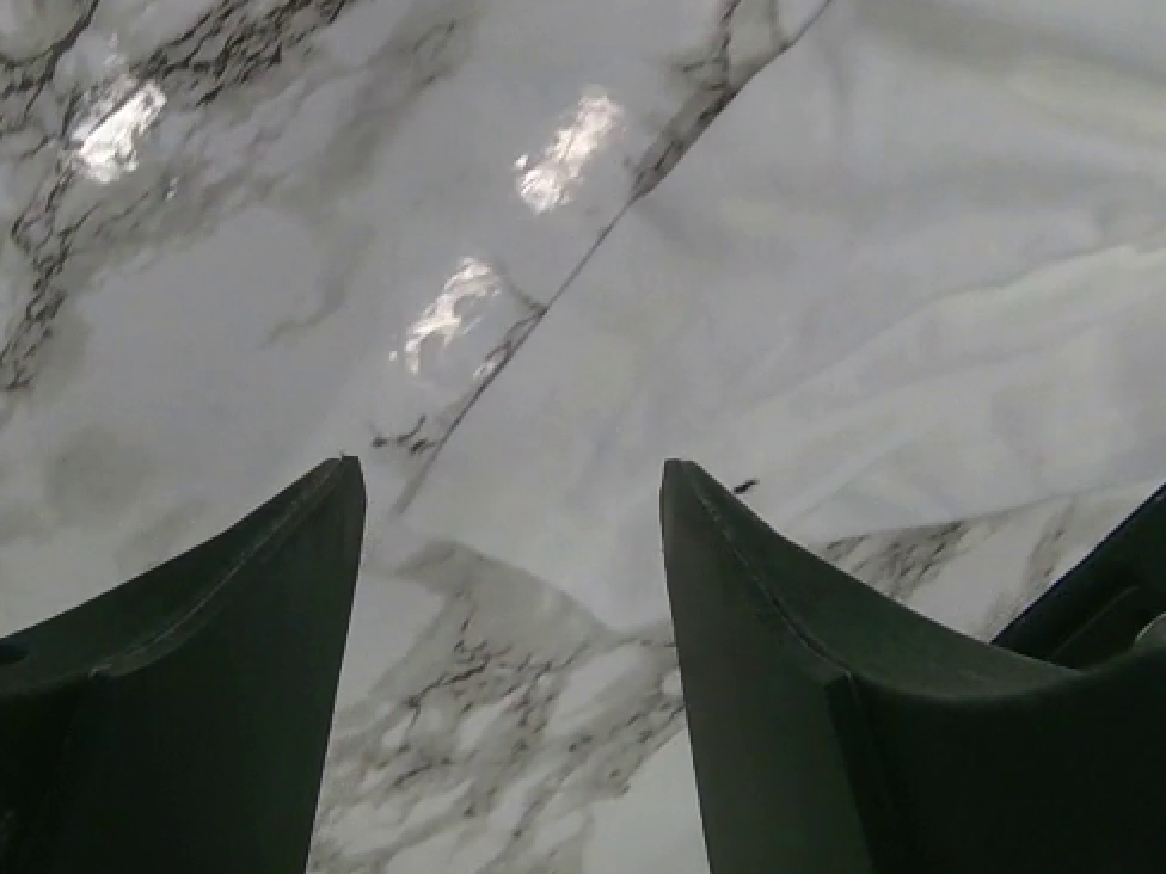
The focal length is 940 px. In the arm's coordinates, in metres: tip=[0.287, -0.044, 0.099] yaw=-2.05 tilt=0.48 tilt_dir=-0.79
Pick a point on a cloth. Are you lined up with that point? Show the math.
Cloth: at (918, 292)
Where the gripper would land: (464, 295)
Gap right in the image ≈ 0.123 m
Gap up in the image ≈ -0.008 m
Image right, in the arm's axes = (cos(yaw), sin(yaw)) = (cos(-2.05), sin(-2.05)) = (-0.461, -0.887)
Image up, in the arm's axes = (-sin(yaw), cos(yaw)) = (0.887, -0.461)
Move = gap right × image right + gap up × image up = 0.123 × (-0.461, -0.887) + (-0.008) × (0.887, -0.461) = (-0.064, -0.105) m
Target = tip + move = (0.287, -0.044) + (-0.064, -0.105) = (0.223, -0.149) m
Distance to move = √((-0.064)² + (-0.105)²) = 0.123 m
Lined up (within 0.02 m)? 0.123 ≥ 0.02, so no
